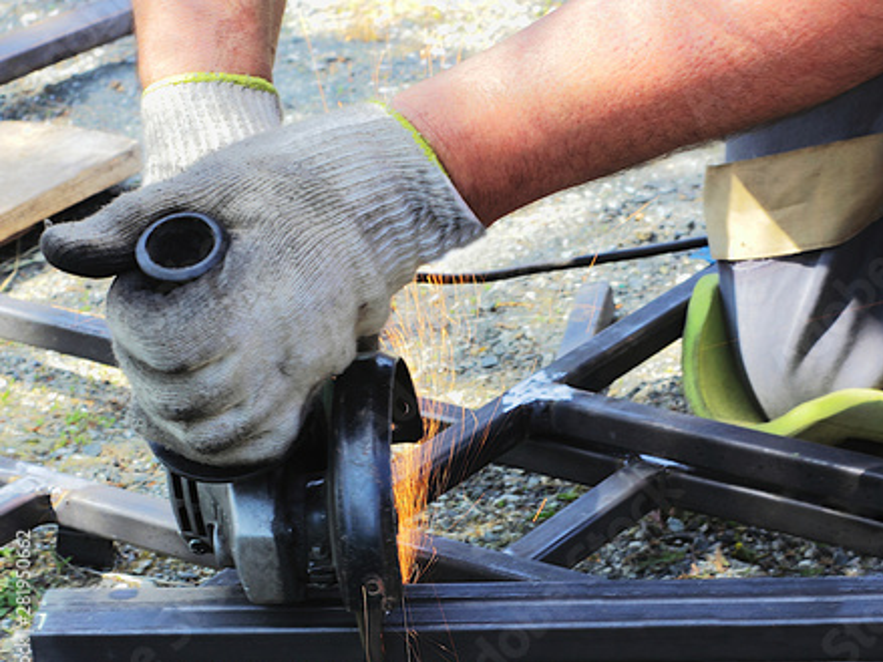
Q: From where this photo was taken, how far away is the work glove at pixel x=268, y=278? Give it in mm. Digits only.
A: 686
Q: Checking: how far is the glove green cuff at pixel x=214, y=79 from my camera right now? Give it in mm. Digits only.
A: 871
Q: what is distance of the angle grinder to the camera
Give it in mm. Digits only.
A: 762
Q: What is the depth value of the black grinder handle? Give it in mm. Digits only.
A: 692
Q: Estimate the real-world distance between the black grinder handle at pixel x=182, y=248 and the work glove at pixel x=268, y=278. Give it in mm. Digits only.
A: 36
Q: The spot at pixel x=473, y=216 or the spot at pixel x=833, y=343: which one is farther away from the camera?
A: spot at pixel x=833, y=343
